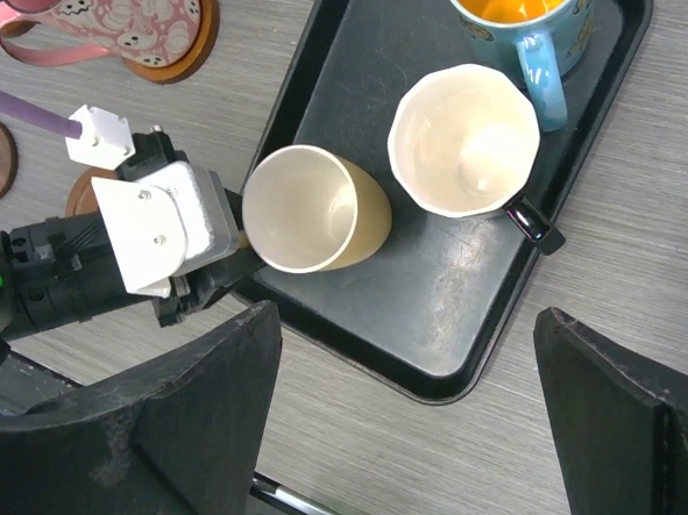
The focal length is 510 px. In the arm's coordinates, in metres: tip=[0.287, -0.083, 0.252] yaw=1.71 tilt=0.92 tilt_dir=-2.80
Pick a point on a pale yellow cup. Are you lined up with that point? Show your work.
Pale yellow cup: at (290, 227)
Going straight down, the gripper lands at: (491, 288)
Offset right in the picture ≈ -0.128 m
Offset up in the picture ≈ 0.043 m
Picture right, in the arm's axes = (cos(yaw), sin(yaw)) = (cos(1.71), sin(1.71)) = (-0.139, 0.990)
Picture up, in the arm's axes = (-sin(yaw), cos(yaw)) = (-0.990, -0.139)
Move = offset right × picture right + offset up × picture up = -0.128 × (-0.139, 0.990) + 0.043 × (-0.990, -0.139) = (-0.025, -0.133) m
Target = tip + move = (0.287, -0.083) + (-0.025, -0.133) = (0.262, -0.216) m
Length of the move = √((-0.025)² + (-0.133)²) = 0.135 m
Lined up (within 0.02 m)? 0.135 ≥ 0.02, so no
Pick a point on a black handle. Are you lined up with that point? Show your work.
Black handle: at (540, 233)
Going straight down, the gripper lands at: (491, 288)
Offset right in the picture ≈ 0.038 m
Offset up in the picture ≈ 0.034 m
Picture right, in the arm's axes = (cos(yaw), sin(yaw)) = (cos(1.71), sin(1.71)) = (-0.139, 0.990)
Picture up, in the arm's axes = (-sin(yaw), cos(yaw)) = (-0.990, -0.139)
Move = offset right × picture right + offset up × picture up = 0.038 × (-0.139, 0.990) + 0.034 × (-0.990, -0.139) = (-0.039, 0.033) m
Target = tip + move = (0.287, -0.083) + (-0.039, 0.033) = (0.248, -0.050) m
Length of the move = √((-0.039)² + 0.033²) = 0.051 m
Lined up (within 0.02 m)? 0.051 ≥ 0.02, so no
